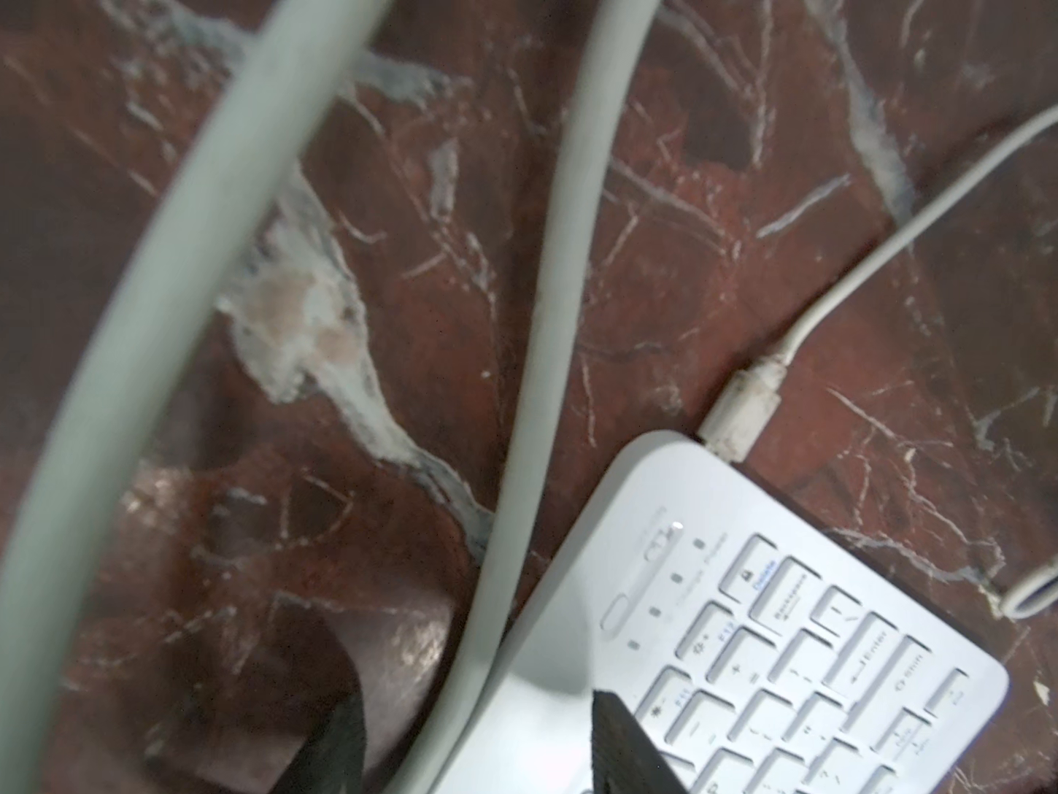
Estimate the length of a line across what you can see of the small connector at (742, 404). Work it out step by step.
True span ~ 1.1 cm
Edge pixels: (722, 391), (768, 421)
Span in the image = sqrt((768 - 722)**2 + (421 - 391)**2) = 55 px
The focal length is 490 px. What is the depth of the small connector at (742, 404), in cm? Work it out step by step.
Depth = focal length * true span / span in the image = 490 * 1.1 / 55 = 9.8 cm
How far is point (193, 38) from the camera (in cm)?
6.5
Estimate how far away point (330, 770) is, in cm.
7.4
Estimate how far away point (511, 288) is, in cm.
8.3
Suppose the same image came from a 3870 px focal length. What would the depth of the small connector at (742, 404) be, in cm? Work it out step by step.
Depth = focal length * true span / span in the image = 3870 * 1.1 / 55 = 77.4 cm
